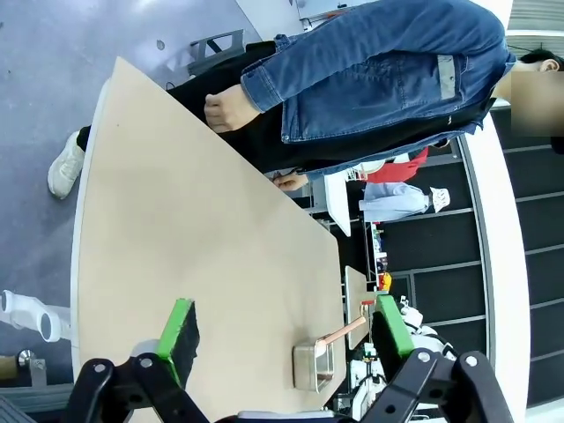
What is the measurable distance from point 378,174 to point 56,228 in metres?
2.00

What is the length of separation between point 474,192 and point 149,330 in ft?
16.21

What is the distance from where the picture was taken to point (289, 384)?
2.056ft

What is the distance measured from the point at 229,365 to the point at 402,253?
4547 mm

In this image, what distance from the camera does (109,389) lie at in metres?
0.09

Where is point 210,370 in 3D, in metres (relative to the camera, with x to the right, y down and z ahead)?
(-0.094, 0.205, 0.386)

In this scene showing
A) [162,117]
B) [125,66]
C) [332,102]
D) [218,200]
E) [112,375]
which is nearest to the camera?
[112,375]

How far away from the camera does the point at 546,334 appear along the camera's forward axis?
3352 mm

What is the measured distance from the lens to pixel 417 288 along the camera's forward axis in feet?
14.41

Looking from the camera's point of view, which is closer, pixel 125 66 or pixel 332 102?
pixel 125 66

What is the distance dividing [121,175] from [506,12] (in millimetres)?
4092

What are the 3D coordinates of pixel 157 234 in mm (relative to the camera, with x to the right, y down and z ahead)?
(-138, 21, 341)

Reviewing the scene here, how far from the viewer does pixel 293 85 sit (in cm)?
49.4

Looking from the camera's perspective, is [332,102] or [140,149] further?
[332,102]

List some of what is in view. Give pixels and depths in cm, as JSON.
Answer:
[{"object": "pan", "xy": [312, 365], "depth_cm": 63.9}]

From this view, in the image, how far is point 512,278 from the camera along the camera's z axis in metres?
3.69

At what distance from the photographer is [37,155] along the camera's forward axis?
922 millimetres

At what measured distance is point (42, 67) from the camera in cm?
91.7
